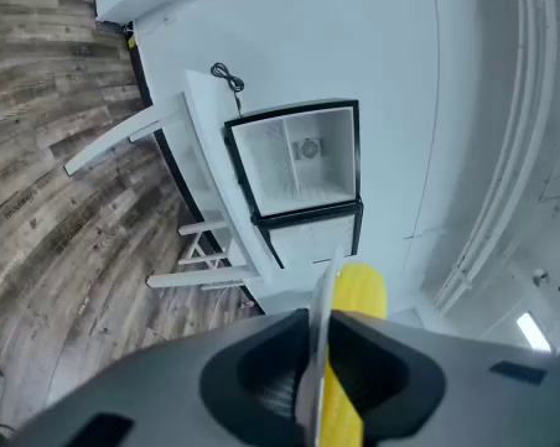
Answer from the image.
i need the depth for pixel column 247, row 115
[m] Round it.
0.60 metres.
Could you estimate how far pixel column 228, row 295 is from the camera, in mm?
1873 millimetres.
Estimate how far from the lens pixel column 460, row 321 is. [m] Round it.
1.82 metres.
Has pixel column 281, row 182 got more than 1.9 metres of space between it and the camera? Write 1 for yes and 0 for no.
0
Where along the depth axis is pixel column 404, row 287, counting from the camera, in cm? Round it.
242 centimetres.
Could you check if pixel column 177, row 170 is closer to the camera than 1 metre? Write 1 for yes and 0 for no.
0
